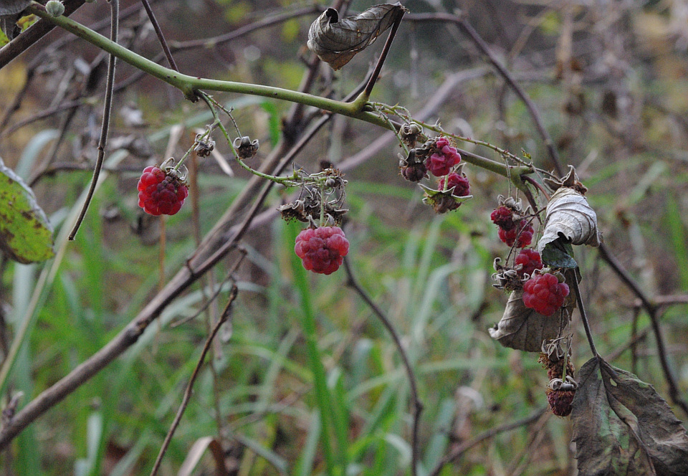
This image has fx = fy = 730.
Q1. Width across the curled dry leaf at column 529, row 324, please. Measure in inches. Tell me briefly.
A1. The estimated width of the curled dry leaf at column 529, row 324 is 1 inch.

Q2. The leaf stem at column 583, row 314 length? Measure in inches. Tell me briefly.
A2. The estimated length of the leaf stem at column 583, row 314 is 1 inch.

